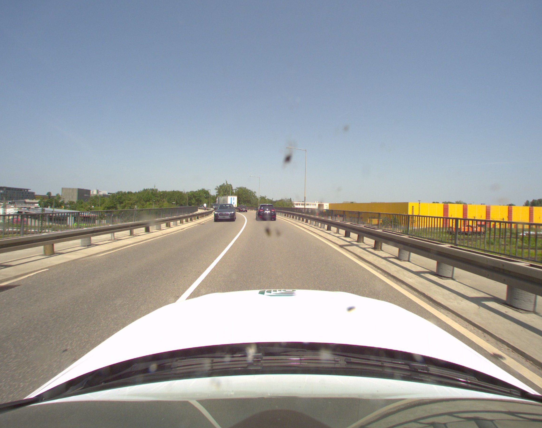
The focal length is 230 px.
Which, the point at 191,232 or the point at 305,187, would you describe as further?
the point at 305,187

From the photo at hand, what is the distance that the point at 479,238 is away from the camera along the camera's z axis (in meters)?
6.52

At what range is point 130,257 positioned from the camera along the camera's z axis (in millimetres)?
7078

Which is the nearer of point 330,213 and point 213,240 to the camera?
point 213,240

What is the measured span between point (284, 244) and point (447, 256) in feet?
17.4

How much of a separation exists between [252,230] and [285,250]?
625 centimetres

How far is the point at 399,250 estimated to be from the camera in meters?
5.80

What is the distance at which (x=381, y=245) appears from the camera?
23.2 ft

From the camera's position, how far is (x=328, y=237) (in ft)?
32.6

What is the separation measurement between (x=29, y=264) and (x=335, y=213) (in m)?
17.6

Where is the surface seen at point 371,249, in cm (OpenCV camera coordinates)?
(314, 108, 712)

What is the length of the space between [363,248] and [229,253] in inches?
171

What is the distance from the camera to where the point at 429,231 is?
876 cm

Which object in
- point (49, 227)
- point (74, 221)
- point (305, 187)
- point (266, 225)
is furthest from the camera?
point (305, 187)

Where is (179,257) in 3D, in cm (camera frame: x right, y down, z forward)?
(-272, 127, 691)

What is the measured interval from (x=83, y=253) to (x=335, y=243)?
8.38 metres

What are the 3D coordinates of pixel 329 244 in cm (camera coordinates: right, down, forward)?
(219, 111, 855)

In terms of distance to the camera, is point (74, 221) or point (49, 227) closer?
point (49, 227)

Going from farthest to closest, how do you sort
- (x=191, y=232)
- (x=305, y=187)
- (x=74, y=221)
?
(x=305, y=187) > (x=191, y=232) > (x=74, y=221)

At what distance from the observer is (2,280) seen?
4879mm

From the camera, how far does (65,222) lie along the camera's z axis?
10321mm

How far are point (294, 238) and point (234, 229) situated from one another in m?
5.44

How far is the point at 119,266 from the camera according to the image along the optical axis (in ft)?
19.8
